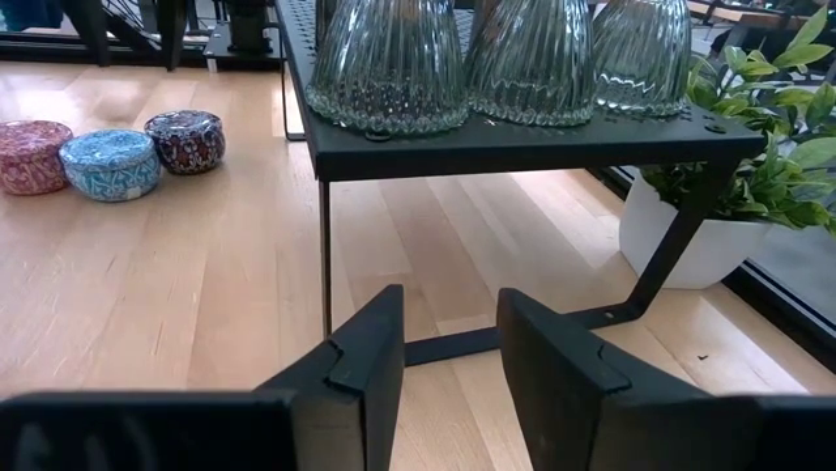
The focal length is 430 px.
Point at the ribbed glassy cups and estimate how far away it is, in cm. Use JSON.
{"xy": [389, 59], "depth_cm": 15.4}
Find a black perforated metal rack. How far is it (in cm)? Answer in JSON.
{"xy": [524, 138], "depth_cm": 17.2}
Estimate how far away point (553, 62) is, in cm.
17.8
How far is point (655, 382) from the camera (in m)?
0.061
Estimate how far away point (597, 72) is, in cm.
20.5
